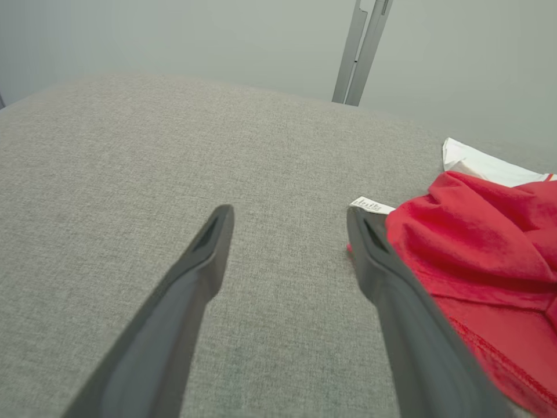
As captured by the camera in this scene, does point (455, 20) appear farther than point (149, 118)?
Yes

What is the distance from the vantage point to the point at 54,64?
2.457ft

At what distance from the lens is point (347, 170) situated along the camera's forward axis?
0.277 m

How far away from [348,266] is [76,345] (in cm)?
16.8

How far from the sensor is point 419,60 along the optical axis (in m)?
0.662

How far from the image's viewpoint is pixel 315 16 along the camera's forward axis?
2.053ft

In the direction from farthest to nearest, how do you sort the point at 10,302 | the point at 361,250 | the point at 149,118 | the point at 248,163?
the point at 149,118, the point at 248,163, the point at 10,302, the point at 361,250

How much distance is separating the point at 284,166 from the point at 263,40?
0.549 m

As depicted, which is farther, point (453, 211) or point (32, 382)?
point (453, 211)

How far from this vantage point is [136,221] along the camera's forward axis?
20.4cm

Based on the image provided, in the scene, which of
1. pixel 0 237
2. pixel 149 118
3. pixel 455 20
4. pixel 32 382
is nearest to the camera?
pixel 32 382

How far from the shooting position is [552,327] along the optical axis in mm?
181

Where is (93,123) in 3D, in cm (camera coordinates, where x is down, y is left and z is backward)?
(-8.9, 19.4, -29.0)

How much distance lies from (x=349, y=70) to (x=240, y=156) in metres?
0.565

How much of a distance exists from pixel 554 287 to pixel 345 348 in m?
0.160

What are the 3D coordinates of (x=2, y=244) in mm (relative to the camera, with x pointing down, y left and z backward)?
(23, 182, -180)

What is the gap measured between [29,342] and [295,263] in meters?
0.156

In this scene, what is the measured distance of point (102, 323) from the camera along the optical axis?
0.158 m

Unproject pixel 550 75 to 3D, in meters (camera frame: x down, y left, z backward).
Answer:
(-0.329, -0.675, -0.646)

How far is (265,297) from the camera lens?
0.582 feet

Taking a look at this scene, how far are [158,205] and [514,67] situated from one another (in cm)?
86.4

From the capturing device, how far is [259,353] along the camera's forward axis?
0.518 feet

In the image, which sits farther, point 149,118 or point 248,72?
point 248,72
